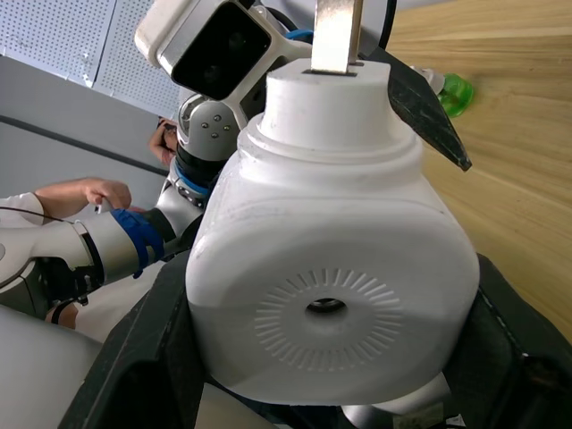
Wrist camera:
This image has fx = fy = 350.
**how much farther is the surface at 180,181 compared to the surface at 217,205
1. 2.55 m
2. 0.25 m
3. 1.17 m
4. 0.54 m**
2. 0.25 m

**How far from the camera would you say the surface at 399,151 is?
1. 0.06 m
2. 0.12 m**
1. 0.06 m

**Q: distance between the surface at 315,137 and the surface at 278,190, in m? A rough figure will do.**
0.01 m

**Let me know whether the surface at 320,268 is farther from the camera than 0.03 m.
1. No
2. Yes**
2. Yes

